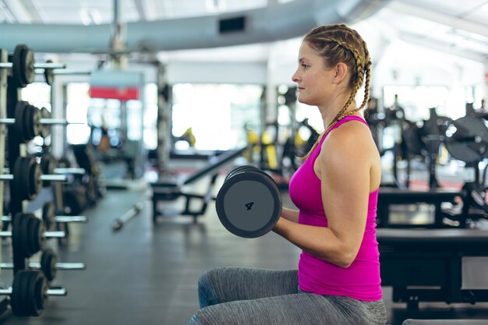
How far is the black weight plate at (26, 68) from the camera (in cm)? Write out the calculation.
Edges: (27, 47), (28, 84)
Actual size ≈ 15.2 cm
Size in pixels = √((28 − 27)² + (84 − 47)²) = 37 px
Focal length ≈ 520 px
Depth = focal length × actual size / size in pixels = 520 × 15.2 / 37 = 213.6 cm
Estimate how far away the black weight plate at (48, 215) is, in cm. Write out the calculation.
Edges: (48, 201), (48, 230)
Actual size ≈ 14.5 cm
Size in pixels = 230 − 201 = 29 px
Depth = focal length × actual size / size in pixels = 520 × 14.5 / 29 = 260.0 cm
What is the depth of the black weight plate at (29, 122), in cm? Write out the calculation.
Edges: (27, 102), (28, 140)
Actual size ≈ 15.5 cm
Size in pixels = √((28 − 27)² + (140 − 102)²) = 38 px
Depth = focal length × actual size / size in pixels = 520 × 15.5 / 38 = 212.1 cm
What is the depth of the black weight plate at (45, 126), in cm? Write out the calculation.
Edges: (45, 107), (44, 138)
Actual size ≈ 13.5 cm
Size in pixels = √((45 − 44)² + (138 − 107)²) = 31 px
Depth = focal length × actual size / size in pixels = 520 × 13.5 / 31 = 226.5 cm
